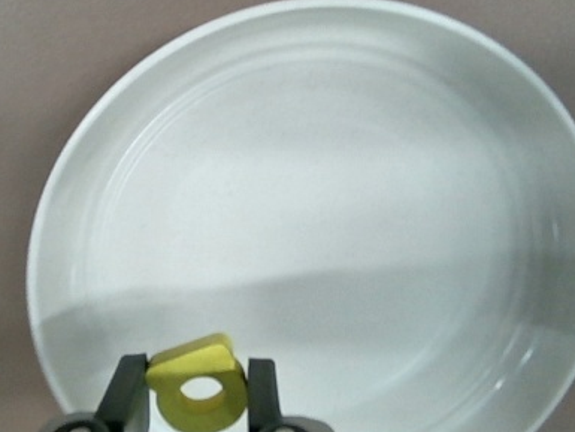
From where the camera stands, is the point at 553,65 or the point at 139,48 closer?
the point at 139,48

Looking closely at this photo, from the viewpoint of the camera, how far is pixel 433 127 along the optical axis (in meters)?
0.20

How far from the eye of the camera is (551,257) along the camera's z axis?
217 mm

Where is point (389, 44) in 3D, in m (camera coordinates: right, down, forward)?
(0.032, -0.055, 0.185)

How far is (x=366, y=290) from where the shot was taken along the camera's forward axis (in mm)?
225

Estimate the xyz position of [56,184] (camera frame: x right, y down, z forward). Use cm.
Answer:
(-7.2, -1.0, 17.4)

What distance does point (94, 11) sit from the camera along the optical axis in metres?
0.18

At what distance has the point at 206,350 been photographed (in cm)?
15.2

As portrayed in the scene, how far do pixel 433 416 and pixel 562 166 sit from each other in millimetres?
109

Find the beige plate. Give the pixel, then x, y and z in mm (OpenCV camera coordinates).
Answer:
[356, 211], at (25, -2, 214)

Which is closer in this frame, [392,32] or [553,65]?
[392,32]

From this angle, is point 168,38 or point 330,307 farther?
point 330,307

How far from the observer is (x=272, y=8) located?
16.8cm

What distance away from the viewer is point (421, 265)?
22.4 cm

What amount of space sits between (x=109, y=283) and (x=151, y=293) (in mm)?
16

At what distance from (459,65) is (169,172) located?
0.10 metres

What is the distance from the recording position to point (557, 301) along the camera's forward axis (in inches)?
8.67

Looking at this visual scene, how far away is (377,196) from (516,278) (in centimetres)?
6.2
